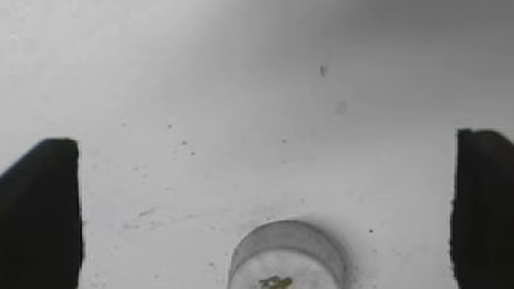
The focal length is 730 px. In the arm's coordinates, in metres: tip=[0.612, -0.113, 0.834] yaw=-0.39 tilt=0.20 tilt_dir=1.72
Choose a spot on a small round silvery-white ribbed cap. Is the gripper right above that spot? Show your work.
Small round silvery-white ribbed cap: at (283, 283)
Going straight down, the gripper lands at: (288, 83)
Gap right in the picture: about -0.001 m
Gap up in the picture: about -0.048 m
Picture right, in the arm's axes = (cos(yaw), sin(yaw)) = (cos(-0.39), sin(-0.39)) = (0.925, -0.380)
Picture up, in the arm's axes = (-sin(yaw), cos(yaw)) = (0.380, 0.925)
Move = gap right * picture right + gap up * picture up = -0.001 * (0.925, -0.380) + (-0.048) * (0.380, 0.925) = (-0.019, -0.044) m
New position = tip + move = (0.612, -0.113) + (-0.019, -0.044) = (0.593, -0.157) m
Distance to move = sqrt((-0.019)^2 + (-0.044)^2) = 0.048 m
Lined up (within 0.02 m)? 0.048 >= 0.02, so no
